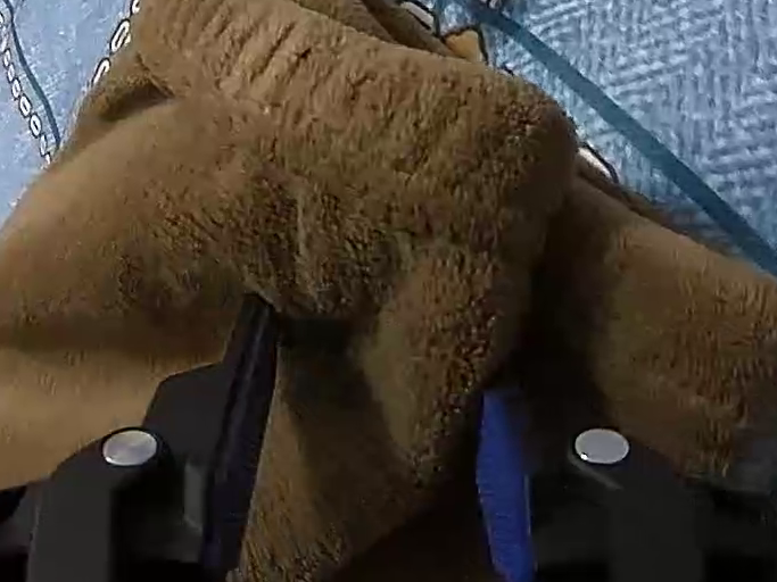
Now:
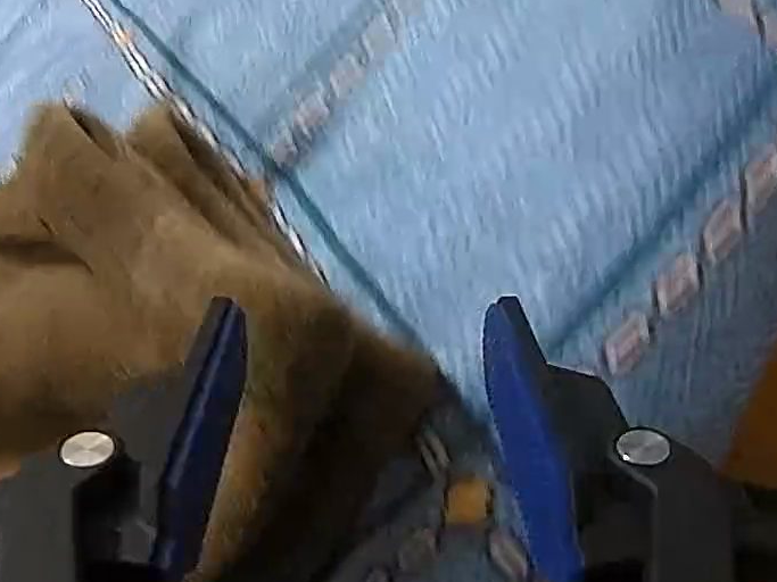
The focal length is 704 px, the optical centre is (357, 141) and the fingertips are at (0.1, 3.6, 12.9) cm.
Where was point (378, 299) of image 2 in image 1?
[707, 202]
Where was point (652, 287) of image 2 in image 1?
out of view
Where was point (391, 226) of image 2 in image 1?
[709, 90]
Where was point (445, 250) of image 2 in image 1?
out of view
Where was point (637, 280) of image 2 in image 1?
out of view
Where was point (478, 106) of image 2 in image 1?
out of view
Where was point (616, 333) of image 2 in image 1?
out of view
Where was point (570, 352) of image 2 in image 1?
out of view
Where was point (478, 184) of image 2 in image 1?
out of view
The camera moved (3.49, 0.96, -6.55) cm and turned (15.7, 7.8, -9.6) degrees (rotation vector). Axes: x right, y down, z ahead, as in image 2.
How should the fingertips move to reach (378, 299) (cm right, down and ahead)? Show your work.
In image 1: (707, 202)
Lens distortion: too large to triangulate
Depth by eye: about 17.3 cm
Right of the camera = (x - centre x) * depth / focal length = (378 - 357) * 17.3 / 704 = 0.5 cm
Down from the camera = (y - centre y) * depth / focal length = (299 - 141) * 17.3 / 704 = 3.9 cm
From the fingertips = (right, down, depth) - fingertips = (0.5, 3.9, 17.3) - (0.1, 3.6, 12.9) = (0.4, 0.3, 4.4) cm
Between the fingers? no
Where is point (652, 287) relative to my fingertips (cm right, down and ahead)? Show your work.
In image 1: out of view, so can't triangulate
Depth by eye: about 13.5 cm
Right of the camera: about 6.1 cm
Down from the camera: about 3.0 cm
From the fingertips = (right, down, depth) - fingertips = (6.1, 3.0, 13.5) - (0.1, 3.6, 12.9) = (6.0, -0.6, 0.6) cm
Between the fingers? no
